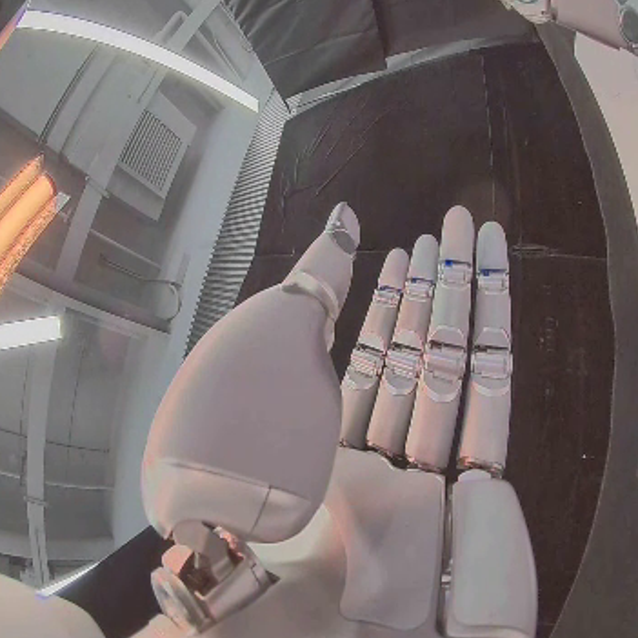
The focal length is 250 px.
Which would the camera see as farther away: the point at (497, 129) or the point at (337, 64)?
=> The point at (337, 64)
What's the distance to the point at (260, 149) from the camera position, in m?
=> 1.52 meters
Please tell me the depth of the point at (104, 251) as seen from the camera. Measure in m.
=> 1.58 meters
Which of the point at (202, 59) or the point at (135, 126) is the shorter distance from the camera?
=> The point at (135, 126)
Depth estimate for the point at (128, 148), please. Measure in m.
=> 1.52 meters
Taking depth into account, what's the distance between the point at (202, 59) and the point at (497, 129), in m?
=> 2.61 meters
